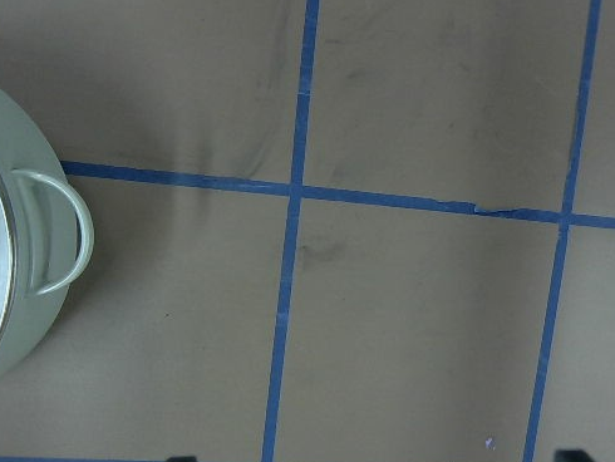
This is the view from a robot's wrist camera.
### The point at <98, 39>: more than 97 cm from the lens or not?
No

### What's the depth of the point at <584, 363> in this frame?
That's 51.1 cm.

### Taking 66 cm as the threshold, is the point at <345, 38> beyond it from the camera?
No

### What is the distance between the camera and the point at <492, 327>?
Somewhere near 49.8 cm.

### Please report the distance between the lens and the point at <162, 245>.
Estimated at 46.0 cm.

